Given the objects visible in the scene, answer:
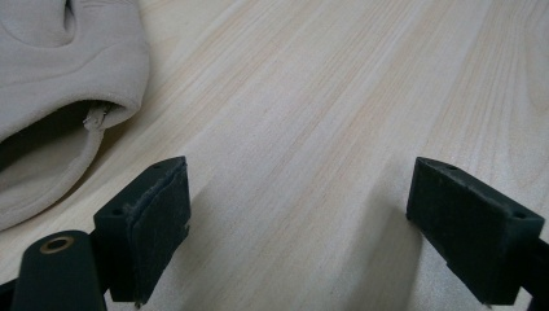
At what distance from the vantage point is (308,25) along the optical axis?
155 millimetres

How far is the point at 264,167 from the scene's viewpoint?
4.56 inches

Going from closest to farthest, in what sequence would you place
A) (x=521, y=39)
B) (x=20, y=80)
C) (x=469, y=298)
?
(x=469, y=298), (x=20, y=80), (x=521, y=39)

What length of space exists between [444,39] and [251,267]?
0.151 metres

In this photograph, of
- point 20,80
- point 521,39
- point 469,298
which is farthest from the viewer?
point 521,39

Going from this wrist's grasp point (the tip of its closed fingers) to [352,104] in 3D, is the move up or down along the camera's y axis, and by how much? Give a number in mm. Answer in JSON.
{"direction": "up", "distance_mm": 31}

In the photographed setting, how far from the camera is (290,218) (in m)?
0.107

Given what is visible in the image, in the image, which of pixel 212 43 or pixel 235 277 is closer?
pixel 235 277

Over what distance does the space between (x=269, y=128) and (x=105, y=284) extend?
8.3 cm

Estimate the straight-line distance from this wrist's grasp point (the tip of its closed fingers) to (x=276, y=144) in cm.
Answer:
1.7

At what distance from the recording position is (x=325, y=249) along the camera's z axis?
102mm

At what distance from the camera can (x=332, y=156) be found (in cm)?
11.8

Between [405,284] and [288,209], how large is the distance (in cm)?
4.8

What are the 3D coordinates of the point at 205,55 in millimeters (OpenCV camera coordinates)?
(-36, -52, 145)

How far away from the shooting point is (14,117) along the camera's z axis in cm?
8.8

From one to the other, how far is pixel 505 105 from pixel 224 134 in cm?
13.1

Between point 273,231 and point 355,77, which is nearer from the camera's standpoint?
point 273,231

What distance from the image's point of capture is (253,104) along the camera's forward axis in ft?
0.428

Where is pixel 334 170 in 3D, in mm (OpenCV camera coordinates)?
(25, 6, 116)

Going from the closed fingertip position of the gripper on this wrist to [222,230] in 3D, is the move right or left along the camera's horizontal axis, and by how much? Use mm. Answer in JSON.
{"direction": "left", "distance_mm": 29}

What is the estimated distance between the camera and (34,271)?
0.050 m

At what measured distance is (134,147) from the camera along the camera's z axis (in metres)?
0.120

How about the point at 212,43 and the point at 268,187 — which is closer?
the point at 268,187

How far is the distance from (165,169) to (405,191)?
90mm

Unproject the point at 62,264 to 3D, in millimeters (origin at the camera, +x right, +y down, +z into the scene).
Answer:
(-39, 20, 51)

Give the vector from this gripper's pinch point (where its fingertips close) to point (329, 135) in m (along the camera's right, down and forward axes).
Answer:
(0.014, -0.016, 0.009)

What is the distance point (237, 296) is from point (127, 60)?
0.107 metres
